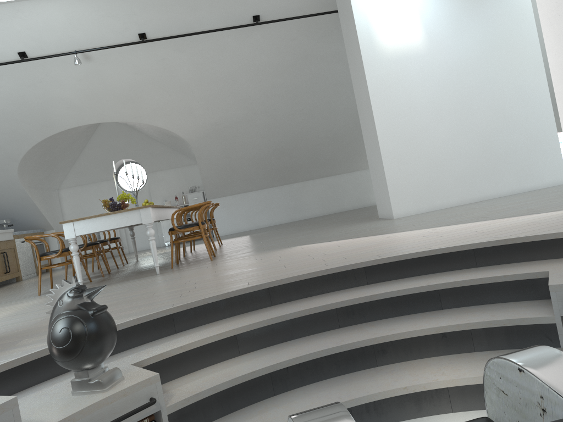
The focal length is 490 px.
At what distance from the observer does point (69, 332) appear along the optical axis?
2.28 metres

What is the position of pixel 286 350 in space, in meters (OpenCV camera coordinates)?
(0.03, 0.94, 2.98)

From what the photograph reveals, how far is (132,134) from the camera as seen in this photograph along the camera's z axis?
1129cm

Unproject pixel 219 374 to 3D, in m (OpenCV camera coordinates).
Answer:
(-0.36, 1.02, 2.78)

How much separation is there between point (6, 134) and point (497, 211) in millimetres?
8310

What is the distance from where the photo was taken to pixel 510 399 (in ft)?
4.85

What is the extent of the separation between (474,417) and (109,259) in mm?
10057

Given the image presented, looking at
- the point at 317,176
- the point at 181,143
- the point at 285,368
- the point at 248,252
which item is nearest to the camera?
the point at 285,368

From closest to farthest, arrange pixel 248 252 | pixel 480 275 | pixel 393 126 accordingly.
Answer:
pixel 480 275 → pixel 248 252 → pixel 393 126

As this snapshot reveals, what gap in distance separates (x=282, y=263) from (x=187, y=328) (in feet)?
4.34

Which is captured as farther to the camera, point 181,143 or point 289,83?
point 181,143

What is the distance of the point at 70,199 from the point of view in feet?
39.4

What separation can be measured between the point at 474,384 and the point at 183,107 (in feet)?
25.7

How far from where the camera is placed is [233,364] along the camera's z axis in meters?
2.91

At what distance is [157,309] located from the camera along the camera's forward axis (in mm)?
3266

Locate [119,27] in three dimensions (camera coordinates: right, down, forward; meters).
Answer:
(-2.58, -2.69, 7.76)

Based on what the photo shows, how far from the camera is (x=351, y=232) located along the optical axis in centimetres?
605

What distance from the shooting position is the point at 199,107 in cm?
938

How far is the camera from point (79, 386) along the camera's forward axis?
7.67 ft

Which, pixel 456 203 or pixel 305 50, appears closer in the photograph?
pixel 456 203

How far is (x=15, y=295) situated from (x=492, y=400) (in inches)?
257

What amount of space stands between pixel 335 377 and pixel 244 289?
92 centimetres

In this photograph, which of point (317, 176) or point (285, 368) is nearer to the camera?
point (285, 368)
